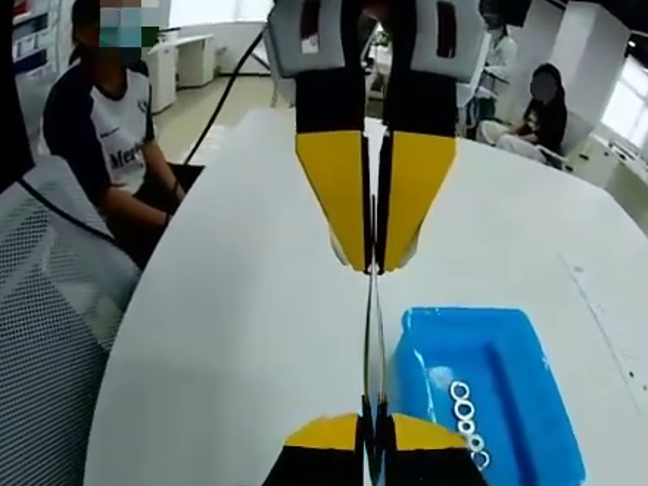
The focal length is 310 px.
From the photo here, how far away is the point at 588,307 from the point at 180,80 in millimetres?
4491

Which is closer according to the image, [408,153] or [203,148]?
[408,153]

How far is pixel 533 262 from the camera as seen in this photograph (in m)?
0.375

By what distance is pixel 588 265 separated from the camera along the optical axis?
0.391m

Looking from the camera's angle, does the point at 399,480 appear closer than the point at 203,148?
Yes

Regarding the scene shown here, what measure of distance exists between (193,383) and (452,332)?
0.220m

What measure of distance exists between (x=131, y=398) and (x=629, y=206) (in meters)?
3.390

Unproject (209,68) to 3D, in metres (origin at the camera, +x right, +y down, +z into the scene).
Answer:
(-1.634, -2.363, 3.566)

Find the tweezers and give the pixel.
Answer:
(373, 343)

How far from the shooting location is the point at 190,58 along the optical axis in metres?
3.234

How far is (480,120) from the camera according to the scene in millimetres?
2182

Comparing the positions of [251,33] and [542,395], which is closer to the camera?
[542,395]

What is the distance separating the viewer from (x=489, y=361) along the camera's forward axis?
0.807 feet

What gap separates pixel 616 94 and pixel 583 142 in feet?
8.824

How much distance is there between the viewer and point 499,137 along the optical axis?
1.713 meters

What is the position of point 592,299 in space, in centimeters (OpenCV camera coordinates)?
(39.1, 7.5, 32.7)

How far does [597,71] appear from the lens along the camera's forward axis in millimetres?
2401

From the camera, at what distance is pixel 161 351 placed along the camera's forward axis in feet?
0.752
